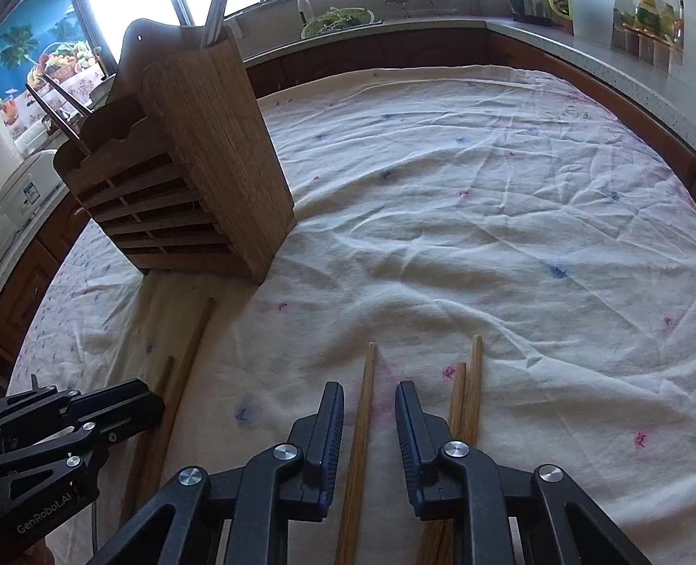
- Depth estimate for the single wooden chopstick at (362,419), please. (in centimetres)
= 12.0
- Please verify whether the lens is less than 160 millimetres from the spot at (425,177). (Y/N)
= N
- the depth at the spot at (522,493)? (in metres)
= 0.057
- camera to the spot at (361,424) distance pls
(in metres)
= 0.119
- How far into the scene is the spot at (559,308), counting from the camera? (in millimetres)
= 125
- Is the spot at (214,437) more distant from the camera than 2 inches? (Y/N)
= Y
